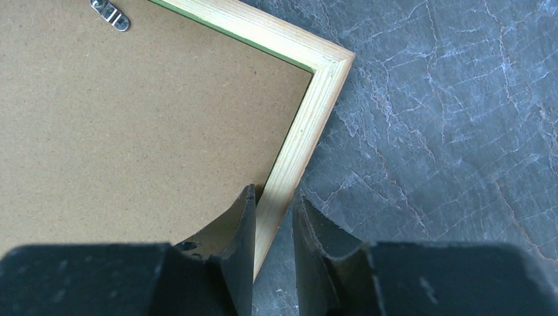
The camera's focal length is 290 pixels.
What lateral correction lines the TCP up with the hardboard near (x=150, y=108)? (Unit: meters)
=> To be in line with the hardboard near (x=150, y=108), the fingertips should slide 0.067 meters left.
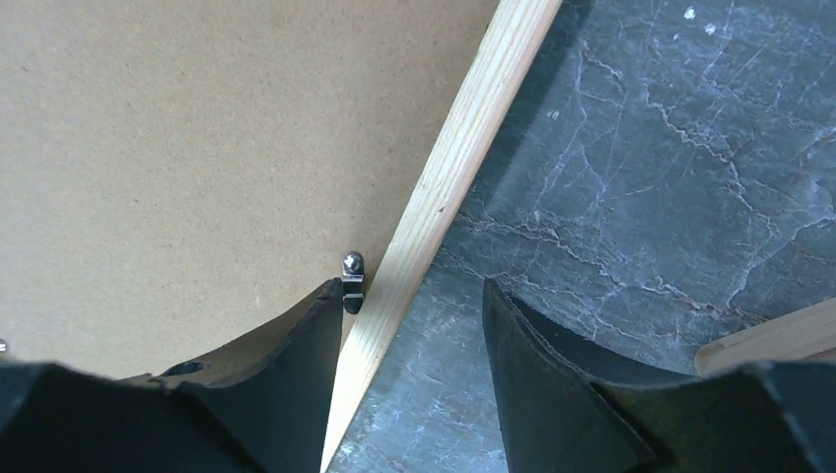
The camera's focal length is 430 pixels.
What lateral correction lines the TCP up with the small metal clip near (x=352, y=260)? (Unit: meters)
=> To be in line with the small metal clip near (x=352, y=260), the fingertips should slide 0.022 meters left.
